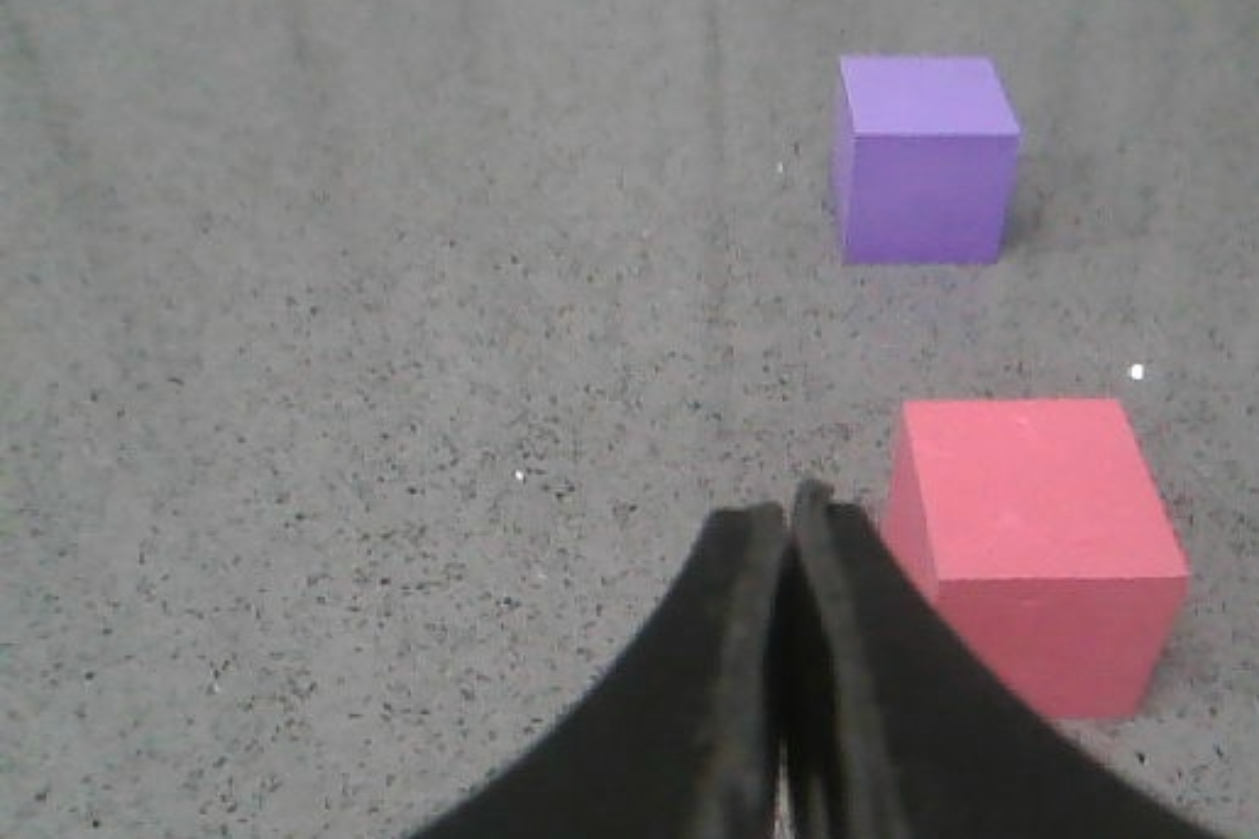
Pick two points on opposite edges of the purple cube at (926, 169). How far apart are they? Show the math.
Actual size ≈ 8.1 cm
Opposite edges: (926, 57), (926, 262)
Size in the image = 262 - 57 = 205 px
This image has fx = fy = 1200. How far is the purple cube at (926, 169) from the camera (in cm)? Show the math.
Depth = focal length × actual size / size in the image = 1200 × 8.1 / 205 = 47.4 cm
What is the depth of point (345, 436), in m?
0.39
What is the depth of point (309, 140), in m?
0.52
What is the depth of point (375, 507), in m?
0.36
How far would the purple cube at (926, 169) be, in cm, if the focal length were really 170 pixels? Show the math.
Depth = focal length × actual size / size in the image = 170 × 8.1 / 205 = 6.7 cm
